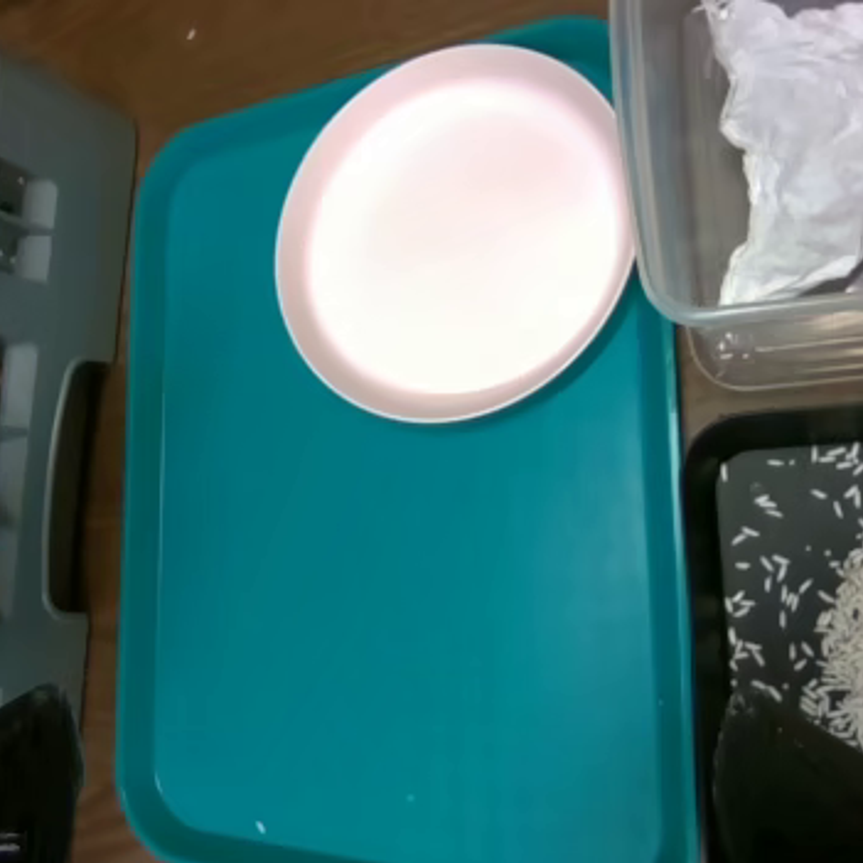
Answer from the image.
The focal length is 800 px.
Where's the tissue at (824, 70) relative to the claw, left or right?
Confirmed: right.

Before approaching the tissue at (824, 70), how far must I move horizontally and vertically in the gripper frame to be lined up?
The gripper should go 16.3 centimeters right and 7.4 centimeters up.

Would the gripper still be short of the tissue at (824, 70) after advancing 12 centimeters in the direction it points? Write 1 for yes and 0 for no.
1

